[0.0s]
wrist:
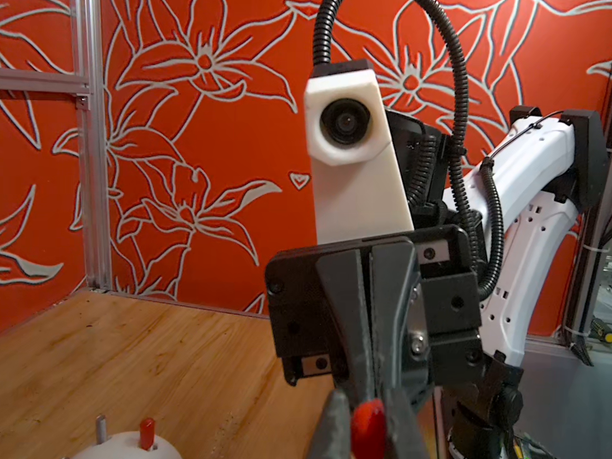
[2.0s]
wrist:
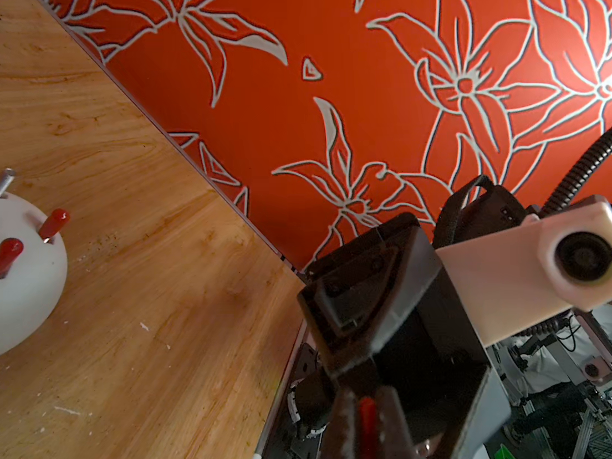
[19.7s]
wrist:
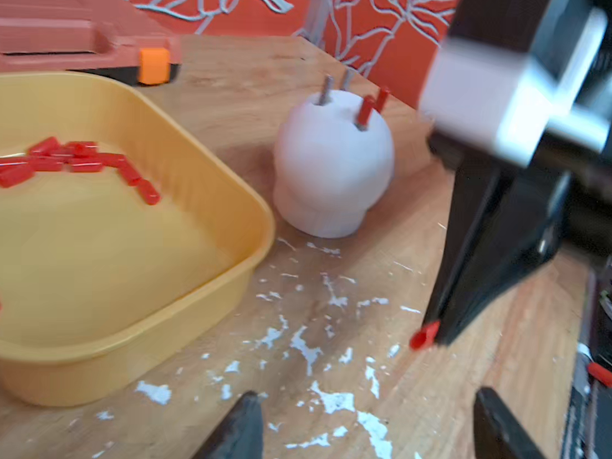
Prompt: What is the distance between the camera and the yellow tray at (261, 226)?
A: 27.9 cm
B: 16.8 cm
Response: A: 27.9 cm

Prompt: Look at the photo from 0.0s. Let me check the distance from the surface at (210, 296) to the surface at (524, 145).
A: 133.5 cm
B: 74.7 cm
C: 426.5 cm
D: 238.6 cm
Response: B: 74.7 cm

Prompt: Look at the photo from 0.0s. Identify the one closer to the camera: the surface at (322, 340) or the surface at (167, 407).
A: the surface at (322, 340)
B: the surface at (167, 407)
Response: A: the surface at (322, 340)

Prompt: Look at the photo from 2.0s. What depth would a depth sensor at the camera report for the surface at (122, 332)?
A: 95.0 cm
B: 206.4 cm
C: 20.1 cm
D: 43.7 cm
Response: D: 43.7 cm

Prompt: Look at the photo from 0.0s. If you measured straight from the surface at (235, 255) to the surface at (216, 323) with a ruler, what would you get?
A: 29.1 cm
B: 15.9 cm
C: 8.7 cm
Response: B: 15.9 cm

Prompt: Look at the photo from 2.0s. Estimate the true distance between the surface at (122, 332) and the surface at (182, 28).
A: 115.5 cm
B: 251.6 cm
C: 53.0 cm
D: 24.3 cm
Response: C: 53.0 cm

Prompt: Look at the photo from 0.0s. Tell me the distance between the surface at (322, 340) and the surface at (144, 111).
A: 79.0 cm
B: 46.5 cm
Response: A: 79.0 cm

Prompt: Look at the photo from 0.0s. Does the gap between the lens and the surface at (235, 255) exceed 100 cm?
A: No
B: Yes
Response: A: No

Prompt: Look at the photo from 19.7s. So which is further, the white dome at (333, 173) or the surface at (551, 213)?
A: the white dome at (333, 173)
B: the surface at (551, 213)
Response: A: the white dome at (333, 173)

